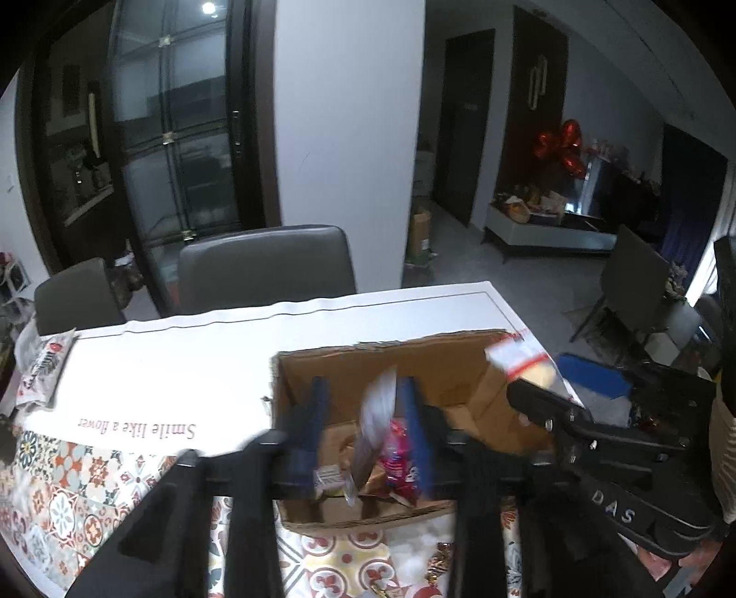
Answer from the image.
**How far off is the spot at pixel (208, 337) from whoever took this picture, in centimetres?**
~45 centimetres

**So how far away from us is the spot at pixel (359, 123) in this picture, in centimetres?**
~96 centimetres

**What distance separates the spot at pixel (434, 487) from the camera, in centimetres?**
~7 centimetres

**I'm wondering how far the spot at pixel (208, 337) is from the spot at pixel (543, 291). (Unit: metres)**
~2.18 metres

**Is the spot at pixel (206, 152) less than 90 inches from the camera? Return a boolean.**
True

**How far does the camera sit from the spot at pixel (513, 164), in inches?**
~75 inches

